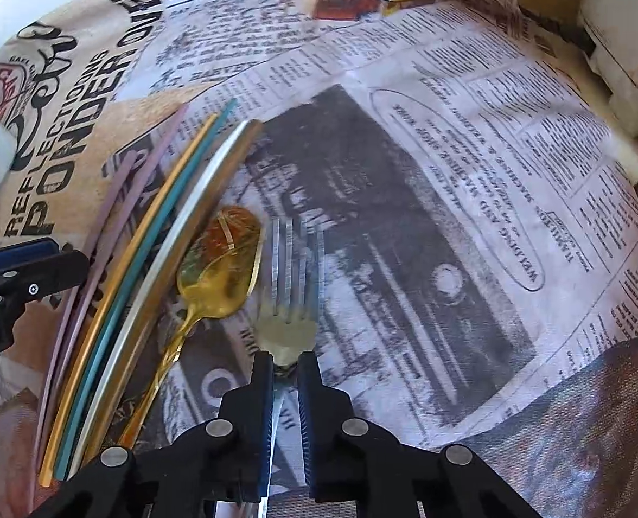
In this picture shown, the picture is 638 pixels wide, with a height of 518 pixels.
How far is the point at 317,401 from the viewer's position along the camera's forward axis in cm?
8.9

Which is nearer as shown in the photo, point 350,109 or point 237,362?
point 237,362

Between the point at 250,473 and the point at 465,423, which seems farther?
the point at 465,423

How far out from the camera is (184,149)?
0.562ft

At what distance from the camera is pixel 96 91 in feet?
0.699

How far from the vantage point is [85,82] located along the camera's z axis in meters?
0.222

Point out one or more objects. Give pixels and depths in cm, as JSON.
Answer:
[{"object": "silver fork", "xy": [289, 291], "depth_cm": 13.6}]

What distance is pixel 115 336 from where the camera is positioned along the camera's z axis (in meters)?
0.136

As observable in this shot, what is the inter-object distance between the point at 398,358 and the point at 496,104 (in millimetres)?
159

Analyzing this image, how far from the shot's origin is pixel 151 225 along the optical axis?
5.91 inches

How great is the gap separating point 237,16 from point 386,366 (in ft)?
0.932

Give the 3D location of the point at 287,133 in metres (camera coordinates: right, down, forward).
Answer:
(-0.015, -0.065, 0.165)

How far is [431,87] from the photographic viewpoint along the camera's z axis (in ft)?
0.559

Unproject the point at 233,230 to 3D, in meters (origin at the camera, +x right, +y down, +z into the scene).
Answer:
(-0.035, -0.012, 0.133)

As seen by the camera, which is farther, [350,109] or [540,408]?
[350,109]

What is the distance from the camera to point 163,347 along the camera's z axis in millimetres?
131

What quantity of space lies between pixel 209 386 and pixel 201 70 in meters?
0.204

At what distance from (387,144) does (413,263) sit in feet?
0.205
